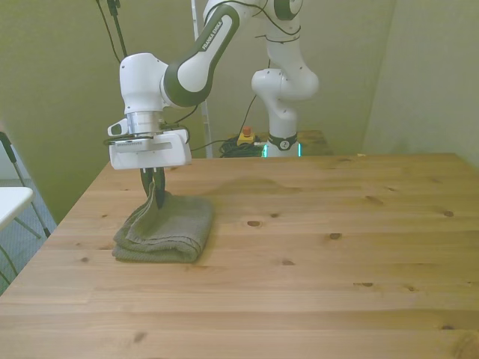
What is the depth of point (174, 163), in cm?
66.3
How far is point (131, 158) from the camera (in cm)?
69.0
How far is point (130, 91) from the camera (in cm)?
63.3
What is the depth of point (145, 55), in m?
0.64
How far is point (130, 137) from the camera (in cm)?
67.9
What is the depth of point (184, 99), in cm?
60.3
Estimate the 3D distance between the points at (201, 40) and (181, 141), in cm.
21.4
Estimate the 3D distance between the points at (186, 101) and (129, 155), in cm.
20.0
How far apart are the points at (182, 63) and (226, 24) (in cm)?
14.8
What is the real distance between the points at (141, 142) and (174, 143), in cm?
8.2
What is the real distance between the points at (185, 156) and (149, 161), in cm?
9.1
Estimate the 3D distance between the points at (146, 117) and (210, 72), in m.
0.17
